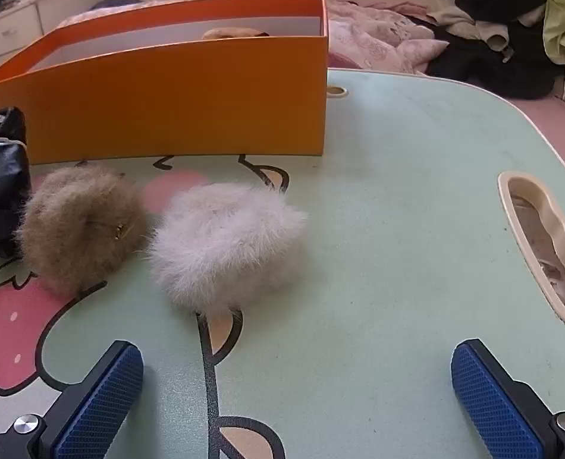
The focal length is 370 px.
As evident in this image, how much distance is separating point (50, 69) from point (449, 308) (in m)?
0.228

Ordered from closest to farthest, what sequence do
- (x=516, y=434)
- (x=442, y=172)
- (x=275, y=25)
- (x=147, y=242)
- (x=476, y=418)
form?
(x=516, y=434) < (x=476, y=418) < (x=147, y=242) < (x=442, y=172) < (x=275, y=25)

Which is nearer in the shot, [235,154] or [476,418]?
[476,418]

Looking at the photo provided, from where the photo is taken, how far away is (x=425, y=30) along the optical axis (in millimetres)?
835

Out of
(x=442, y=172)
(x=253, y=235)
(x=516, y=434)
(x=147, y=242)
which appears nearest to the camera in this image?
(x=516, y=434)

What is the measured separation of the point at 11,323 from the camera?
0.127 meters

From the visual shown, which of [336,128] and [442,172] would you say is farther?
[336,128]

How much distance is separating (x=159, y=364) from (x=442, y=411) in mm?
96

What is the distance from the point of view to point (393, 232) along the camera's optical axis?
158 mm

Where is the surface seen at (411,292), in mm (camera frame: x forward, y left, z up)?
(134, -49, -24)

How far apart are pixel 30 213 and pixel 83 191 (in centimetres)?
2.5

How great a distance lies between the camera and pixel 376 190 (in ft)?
0.585

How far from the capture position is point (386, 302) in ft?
0.431

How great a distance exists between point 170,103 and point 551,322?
8.16 inches

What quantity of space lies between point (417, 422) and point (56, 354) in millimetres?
132

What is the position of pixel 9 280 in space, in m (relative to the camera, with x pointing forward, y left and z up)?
(0.145, 0.135, -0.024)

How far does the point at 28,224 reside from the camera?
0.123 meters

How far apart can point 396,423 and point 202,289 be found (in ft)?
0.247

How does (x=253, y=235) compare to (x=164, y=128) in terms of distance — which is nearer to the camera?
(x=253, y=235)

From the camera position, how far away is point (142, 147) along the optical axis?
203 millimetres

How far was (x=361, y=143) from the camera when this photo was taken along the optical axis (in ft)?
0.687

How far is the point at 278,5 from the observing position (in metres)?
0.247

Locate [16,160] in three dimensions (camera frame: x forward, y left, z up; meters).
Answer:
(0.142, 0.128, 0.034)
